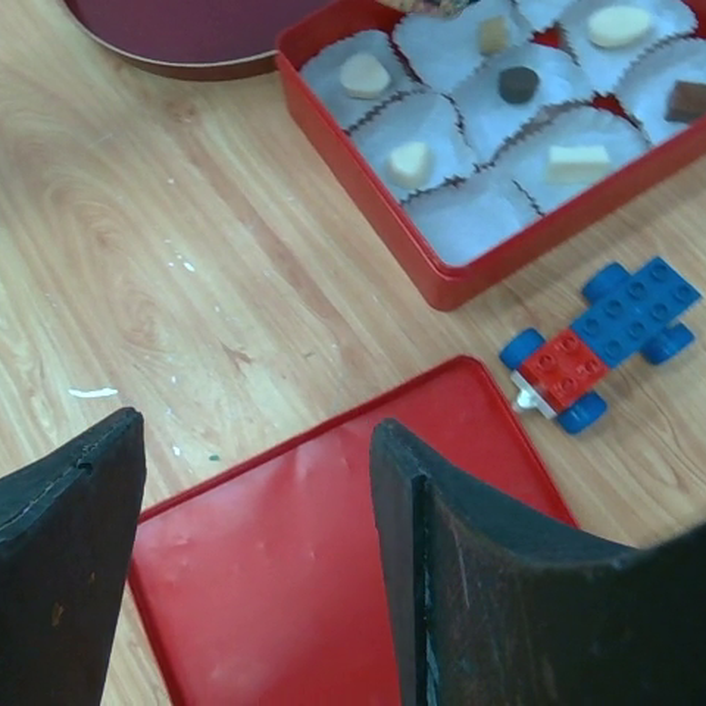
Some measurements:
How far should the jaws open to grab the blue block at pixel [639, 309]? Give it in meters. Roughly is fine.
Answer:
Roughly 0.03 m
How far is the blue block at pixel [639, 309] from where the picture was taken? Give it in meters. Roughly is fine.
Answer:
Roughly 0.33 m
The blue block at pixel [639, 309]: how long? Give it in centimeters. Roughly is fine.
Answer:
Roughly 6 cm
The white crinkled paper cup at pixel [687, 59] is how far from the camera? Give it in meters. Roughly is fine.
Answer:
Roughly 0.40 m
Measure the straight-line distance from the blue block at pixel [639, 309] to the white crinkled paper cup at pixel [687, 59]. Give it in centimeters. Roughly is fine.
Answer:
Roughly 19 cm
